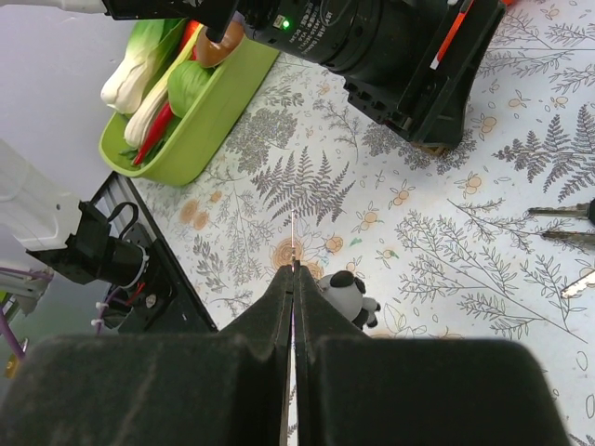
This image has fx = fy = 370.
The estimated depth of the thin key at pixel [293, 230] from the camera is 15.6 in.
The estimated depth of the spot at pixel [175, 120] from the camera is 23.3 in.
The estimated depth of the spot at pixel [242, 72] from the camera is 20.4 in.
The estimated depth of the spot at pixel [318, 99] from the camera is 18.4 in.
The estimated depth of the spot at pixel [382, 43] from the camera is 9.0 in.
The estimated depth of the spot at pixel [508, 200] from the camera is 11.1 in.
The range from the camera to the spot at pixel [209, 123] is 20.3 in.
